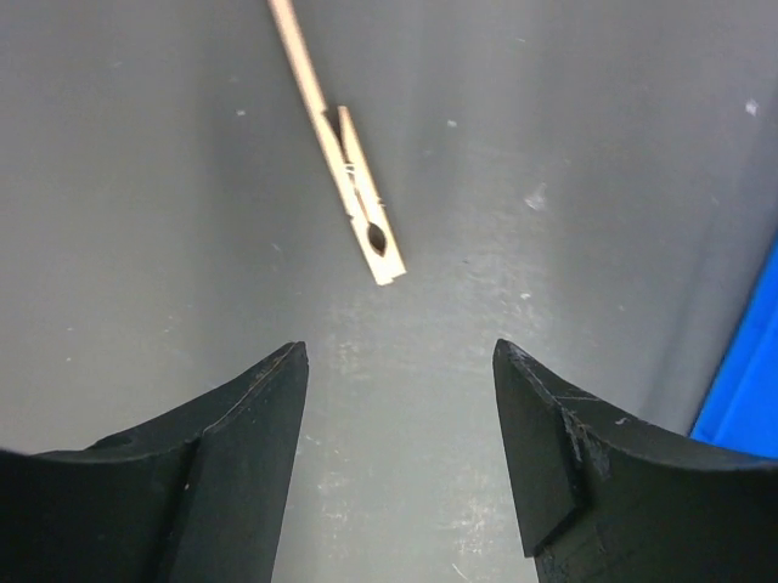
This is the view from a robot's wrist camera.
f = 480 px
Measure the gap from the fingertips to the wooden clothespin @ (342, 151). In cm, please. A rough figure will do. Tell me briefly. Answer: Around 13cm to the wooden clothespin @ (342, 151).
